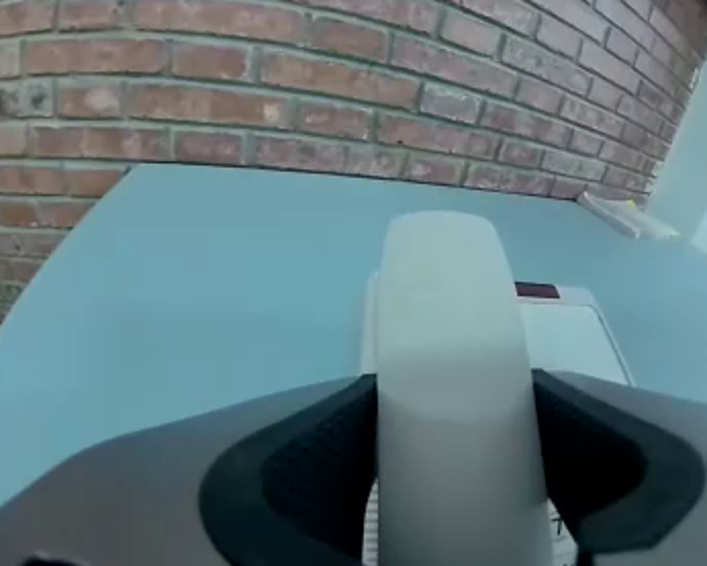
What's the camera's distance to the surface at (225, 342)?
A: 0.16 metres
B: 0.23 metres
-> B
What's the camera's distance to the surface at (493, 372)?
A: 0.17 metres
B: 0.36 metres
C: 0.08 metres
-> C
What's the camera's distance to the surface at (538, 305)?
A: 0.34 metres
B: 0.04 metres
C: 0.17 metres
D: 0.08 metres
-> C
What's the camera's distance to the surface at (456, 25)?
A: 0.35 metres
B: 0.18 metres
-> A
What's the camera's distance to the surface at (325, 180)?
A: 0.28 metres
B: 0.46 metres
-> B
